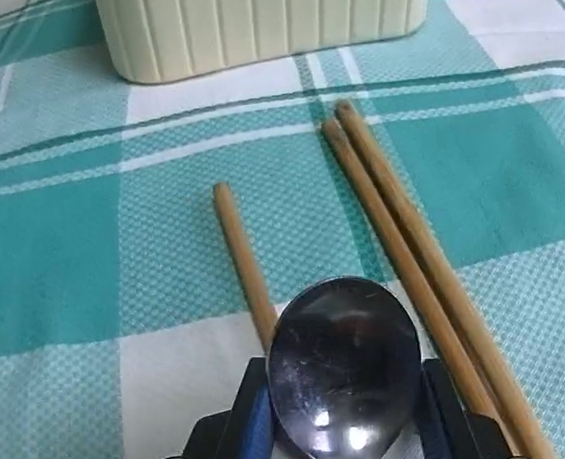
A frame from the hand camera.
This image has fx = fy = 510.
Give me the range from the camera to the spoon seen at x=346, y=358. -> 0.107 meters
Between point x=380, y=173 and point x=438, y=22, which is at greater depth? -> Point x=438, y=22
I need to know: is point x=186, y=346 nearer the camera than point x=156, y=230 is? Reply YES or NO. -> YES
Compute the norm of the vector from the spoon seen at x=346, y=358 to point x=549, y=283. -> 0.078 meters
From the camera's point of view, is point x=549, y=283 more than 0.09 meters away? Reply YES or NO. -> YES
Depth check: is point x=260, y=276 in front of point x=530, y=11 from the camera's point of view? Reply YES or NO. -> YES
